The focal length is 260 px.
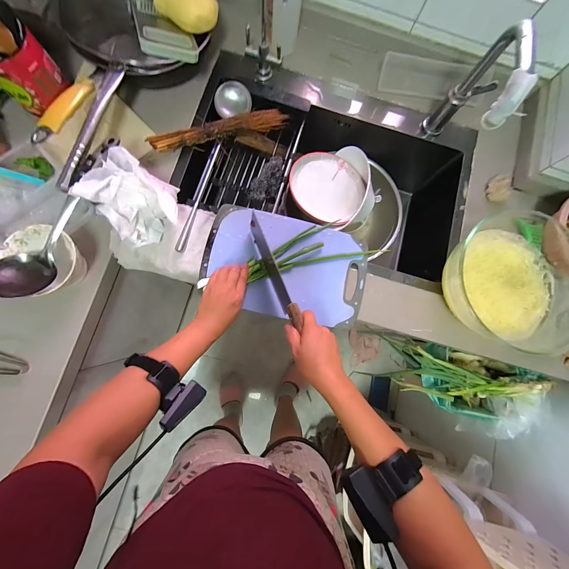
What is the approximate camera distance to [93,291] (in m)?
0.518

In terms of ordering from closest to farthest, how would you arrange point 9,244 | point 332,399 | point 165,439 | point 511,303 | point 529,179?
point 332,399 < point 9,244 < point 511,303 < point 529,179 < point 165,439

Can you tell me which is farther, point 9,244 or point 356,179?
point 356,179

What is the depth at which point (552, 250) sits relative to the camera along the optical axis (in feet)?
1.818

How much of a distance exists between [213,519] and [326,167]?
0.734 metres

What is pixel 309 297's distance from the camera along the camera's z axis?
1.784 feet

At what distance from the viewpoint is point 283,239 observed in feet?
1.838

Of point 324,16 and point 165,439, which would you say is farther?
point 165,439

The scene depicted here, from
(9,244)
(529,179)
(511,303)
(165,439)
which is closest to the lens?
(9,244)

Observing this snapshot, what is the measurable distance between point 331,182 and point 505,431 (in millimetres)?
720

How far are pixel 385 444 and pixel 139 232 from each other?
54.2 centimetres

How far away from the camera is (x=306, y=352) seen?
1.274ft

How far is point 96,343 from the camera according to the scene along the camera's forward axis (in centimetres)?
60.1

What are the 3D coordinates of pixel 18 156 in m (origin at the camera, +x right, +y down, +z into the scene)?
(-0.547, -0.264, 0.529)

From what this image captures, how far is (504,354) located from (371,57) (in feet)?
2.614

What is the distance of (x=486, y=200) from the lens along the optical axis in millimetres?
626

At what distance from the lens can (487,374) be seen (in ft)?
2.311

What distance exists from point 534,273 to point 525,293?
51 millimetres

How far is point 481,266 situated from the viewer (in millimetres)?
525

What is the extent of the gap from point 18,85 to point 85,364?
56.9cm

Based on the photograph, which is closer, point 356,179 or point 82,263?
point 82,263

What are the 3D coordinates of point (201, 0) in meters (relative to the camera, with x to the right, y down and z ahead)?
(-0.154, -0.526, 0.476)

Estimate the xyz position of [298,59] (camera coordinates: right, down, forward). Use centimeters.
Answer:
(3.8, -59.5, 67.8)
